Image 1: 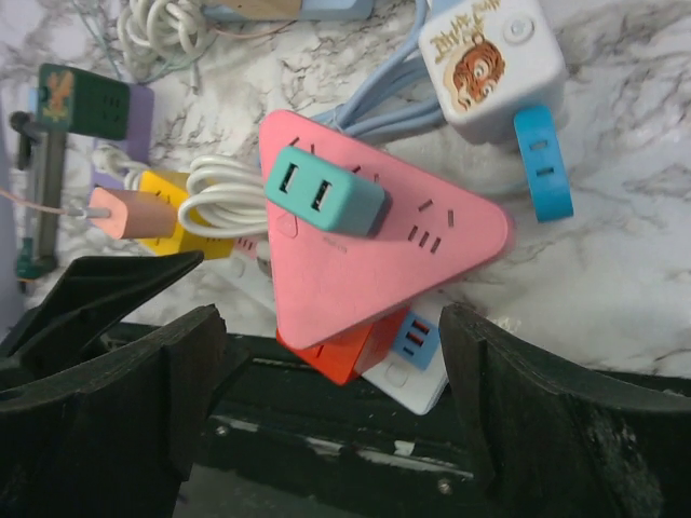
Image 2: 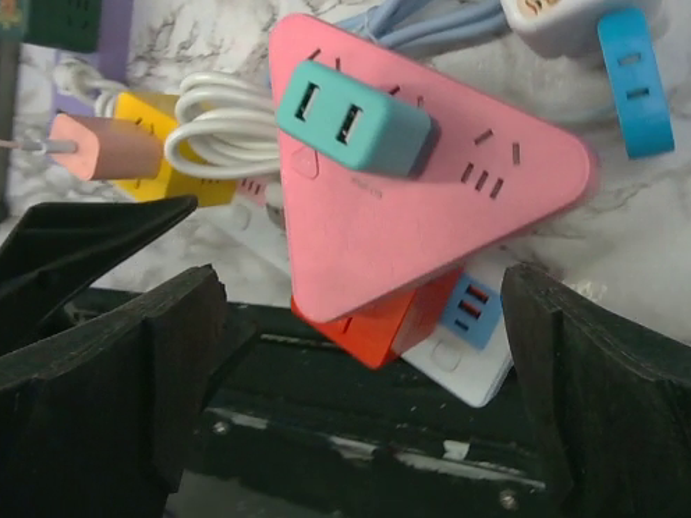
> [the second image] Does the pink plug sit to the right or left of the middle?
Left
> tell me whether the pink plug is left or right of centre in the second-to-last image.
Left
